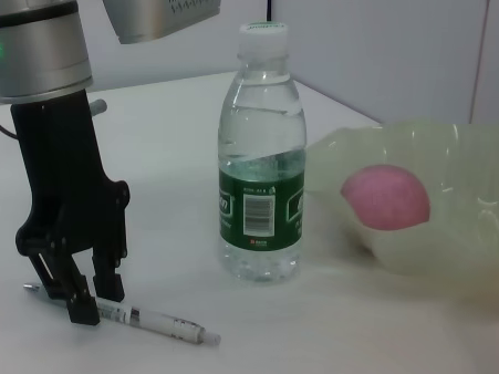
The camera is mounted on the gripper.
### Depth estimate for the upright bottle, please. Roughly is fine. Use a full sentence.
From the look of it, the upright bottle is 44 cm from the camera.

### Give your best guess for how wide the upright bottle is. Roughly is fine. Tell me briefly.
The breadth of the upright bottle is about 6 cm.

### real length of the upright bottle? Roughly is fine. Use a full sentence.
A ruler laid along the upright bottle would read about 18 cm.

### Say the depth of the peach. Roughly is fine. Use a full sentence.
The estimated depth of the peach from the camera is 49 cm.

